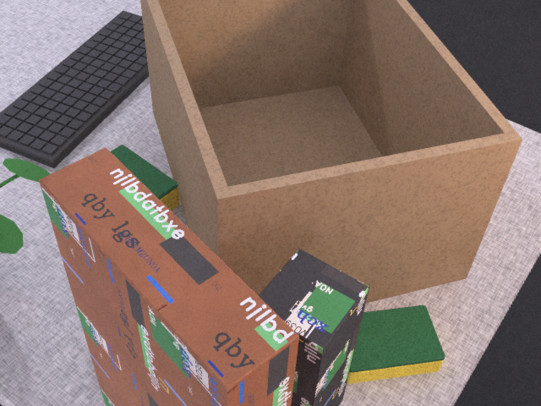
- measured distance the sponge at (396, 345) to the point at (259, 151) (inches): 13.9
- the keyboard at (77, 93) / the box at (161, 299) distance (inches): 26.7
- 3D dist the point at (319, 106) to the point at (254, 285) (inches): 16.1
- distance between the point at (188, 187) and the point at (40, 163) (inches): 10.5
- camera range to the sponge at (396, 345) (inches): 28.0
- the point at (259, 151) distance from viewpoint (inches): 37.3
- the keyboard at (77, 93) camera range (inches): 39.4
